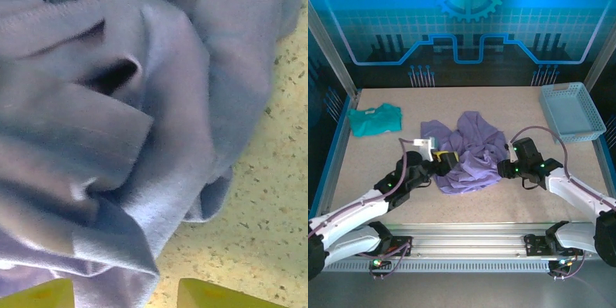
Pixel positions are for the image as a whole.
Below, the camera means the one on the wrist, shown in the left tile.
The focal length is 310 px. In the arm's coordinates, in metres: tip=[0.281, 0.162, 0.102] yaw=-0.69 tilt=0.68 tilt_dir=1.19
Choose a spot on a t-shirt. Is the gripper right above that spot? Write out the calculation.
T-shirt: pixel (120, 256)
Going straight down, the gripper lands at: (143, 280)
Error right in the image ≈ -0.005 m
Error up in the image ≈ 0.010 m
Image right, in the arm's axes = (cos(yaw), sin(yaw)) = (cos(-0.69), sin(-0.69)) = (0.771, -0.637)
Image up, in the arm's axes = (-sin(yaw), cos(yaw)) = (0.637, 0.771)
Move = error right × image right + error up × image up = -0.005 × (0.771, -0.637) + 0.010 × (0.637, 0.771) = (0.003, 0.011) m
Target = tip + move = (0.281, 0.162) + (0.003, 0.011) = (0.284, 0.173) m
Length of the move = √(0.003² + 0.011²) = 0.011 m
Lined up (within 0.02 m)? 0.011 < 0.02, so yes
